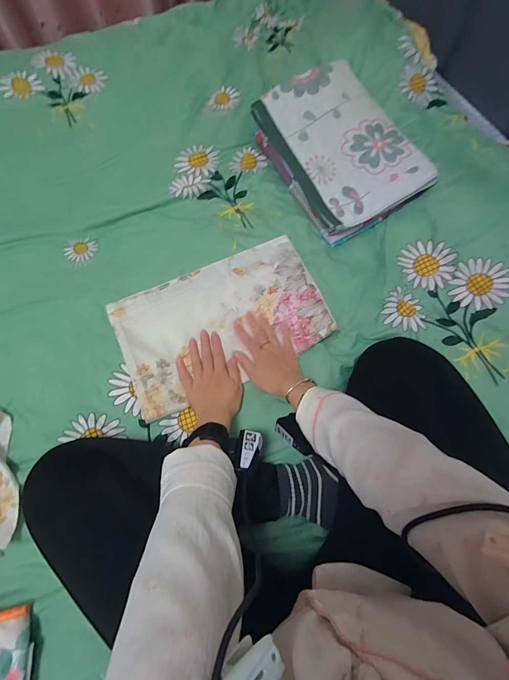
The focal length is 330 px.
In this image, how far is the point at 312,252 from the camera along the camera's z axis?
672 mm

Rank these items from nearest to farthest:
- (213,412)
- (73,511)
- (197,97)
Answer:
(73,511)
(213,412)
(197,97)

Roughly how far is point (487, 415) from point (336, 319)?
0.927 ft

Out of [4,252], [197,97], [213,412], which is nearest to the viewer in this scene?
[213,412]

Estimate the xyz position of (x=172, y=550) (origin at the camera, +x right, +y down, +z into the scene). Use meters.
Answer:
(-0.070, 0.179, 0.284)

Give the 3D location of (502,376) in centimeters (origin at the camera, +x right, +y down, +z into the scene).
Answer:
(42.7, 6.2, 57.2)

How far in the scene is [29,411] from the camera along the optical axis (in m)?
0.536

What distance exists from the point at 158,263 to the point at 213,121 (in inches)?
16.19

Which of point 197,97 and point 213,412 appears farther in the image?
point 197,97

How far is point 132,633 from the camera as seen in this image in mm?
229

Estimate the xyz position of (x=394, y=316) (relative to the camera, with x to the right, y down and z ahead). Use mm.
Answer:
(258, -44, 615)

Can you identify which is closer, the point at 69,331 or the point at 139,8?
the point at 69,331

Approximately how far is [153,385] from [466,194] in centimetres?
67.9

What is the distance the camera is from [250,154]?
0.754m

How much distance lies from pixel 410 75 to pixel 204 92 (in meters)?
0.484

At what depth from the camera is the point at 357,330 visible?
620 mm

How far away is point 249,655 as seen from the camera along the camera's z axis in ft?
0.669

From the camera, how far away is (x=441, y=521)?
0.933 feet

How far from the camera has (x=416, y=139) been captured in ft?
2.353

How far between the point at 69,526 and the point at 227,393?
0.268 metres

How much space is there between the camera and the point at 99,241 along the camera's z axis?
2.201 ft

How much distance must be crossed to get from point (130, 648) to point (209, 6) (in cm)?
132.9
